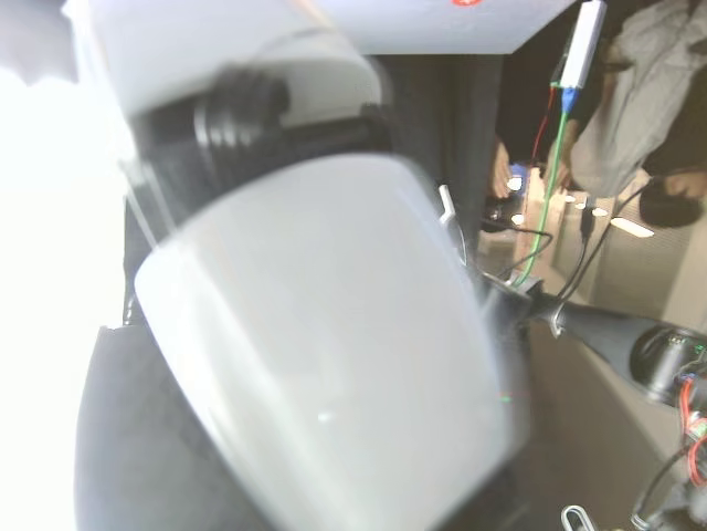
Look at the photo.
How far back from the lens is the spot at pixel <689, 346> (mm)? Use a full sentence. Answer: From the viewpoint of this photo, the spot at pixel <689, 346> is 368mm away.
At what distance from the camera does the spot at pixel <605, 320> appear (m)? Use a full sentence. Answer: The z-distance from the camera to the spot at pixel <605, 320> is 0.44m.
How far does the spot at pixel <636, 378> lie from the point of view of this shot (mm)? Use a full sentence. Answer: Along the camera's viewing axis, the spot at pixel <636, 378> is 402mm out.
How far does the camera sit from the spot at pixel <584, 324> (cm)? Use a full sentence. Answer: Seen from the camera, the spot at pixel <584, 324> lies at a depth of 46cm.
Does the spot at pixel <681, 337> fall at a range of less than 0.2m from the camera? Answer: Nope.
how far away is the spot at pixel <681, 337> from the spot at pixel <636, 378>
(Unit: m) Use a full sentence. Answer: The segment joining the spot at pixel <636, 378> and the spot at pixel <681, 337> has a length of 0.07m.
